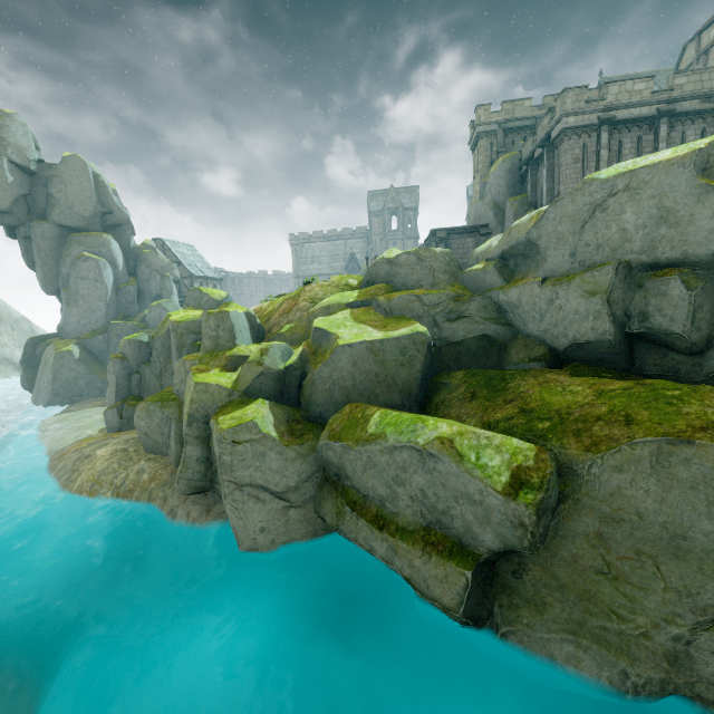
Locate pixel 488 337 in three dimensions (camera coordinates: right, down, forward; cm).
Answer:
(516, -77, 1405)

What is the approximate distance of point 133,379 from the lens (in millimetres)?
22609

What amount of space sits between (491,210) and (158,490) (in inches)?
1163

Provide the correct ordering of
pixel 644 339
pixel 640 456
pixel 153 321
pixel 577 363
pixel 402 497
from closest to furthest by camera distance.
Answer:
pixel 640 456 < pixel 402 497 < pixel 644 339 < pixel 577 363 < pixel 153 321

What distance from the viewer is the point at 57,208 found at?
3681cm

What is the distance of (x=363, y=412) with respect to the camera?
35.7 ft

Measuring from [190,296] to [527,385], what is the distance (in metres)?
22.4

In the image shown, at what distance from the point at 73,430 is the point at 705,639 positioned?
31.2 m

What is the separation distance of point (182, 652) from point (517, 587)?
28.4 feet

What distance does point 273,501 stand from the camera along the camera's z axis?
11172 mm

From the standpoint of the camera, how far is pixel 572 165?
68.5 feet

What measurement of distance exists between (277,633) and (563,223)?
47.9 ft

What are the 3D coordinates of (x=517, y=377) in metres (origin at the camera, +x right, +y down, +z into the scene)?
(4.92, 0.63, 10.96)

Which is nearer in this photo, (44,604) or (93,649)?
(93,649)

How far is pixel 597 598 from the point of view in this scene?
279 inches

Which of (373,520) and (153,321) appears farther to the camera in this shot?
(153,321)

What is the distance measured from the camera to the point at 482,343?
13961 millimetres

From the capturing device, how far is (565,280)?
11.3 metres

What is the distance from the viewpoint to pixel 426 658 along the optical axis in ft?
28.7

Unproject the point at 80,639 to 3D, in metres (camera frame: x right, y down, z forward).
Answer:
(-8.88, 9.10, 11.48)

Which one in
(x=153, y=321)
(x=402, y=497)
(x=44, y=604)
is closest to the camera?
(x=402, y=497)

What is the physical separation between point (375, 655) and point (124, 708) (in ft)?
21.2

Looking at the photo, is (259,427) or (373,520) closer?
(373,520)
